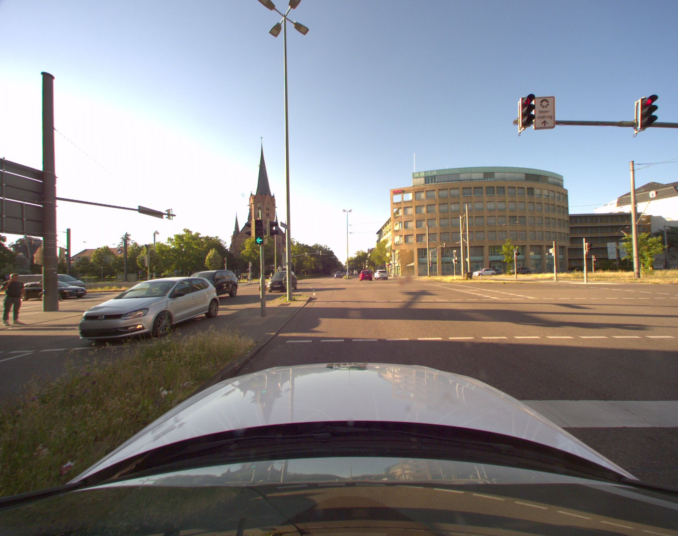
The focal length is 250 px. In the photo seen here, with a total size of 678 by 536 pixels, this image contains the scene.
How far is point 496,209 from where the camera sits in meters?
60.3

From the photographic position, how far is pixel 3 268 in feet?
217

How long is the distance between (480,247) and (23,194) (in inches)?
2686

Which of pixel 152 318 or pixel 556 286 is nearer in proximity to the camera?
pixel 152 318

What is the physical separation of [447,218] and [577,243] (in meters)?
45.7

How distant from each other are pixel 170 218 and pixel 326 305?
17482mm

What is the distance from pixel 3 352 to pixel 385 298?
466 inches

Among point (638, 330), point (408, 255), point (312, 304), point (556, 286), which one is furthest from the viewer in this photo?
point (408, 255)

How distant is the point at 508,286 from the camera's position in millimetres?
17916

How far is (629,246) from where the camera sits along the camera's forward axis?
2763cm

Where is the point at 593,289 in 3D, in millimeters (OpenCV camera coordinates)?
(14733, 1364, 14973)

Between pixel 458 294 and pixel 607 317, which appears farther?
pixel 458 294

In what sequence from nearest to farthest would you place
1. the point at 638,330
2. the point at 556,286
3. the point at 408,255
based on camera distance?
the point at 638,330, the point at 556,286, the point at 408,255

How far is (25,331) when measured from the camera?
26.2 feet

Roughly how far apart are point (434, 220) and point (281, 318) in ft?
198

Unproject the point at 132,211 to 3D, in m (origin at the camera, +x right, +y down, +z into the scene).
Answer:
(-14.19, -3.68, 17.06)

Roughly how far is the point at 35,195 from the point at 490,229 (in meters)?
69.2

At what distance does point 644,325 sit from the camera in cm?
631

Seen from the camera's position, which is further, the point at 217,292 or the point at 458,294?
the point at 458,294

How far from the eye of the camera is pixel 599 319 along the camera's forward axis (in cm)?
706

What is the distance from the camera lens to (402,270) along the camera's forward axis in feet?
244

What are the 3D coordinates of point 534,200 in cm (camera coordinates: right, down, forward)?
(4671, -1582, 6208)

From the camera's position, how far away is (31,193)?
40.2 feet
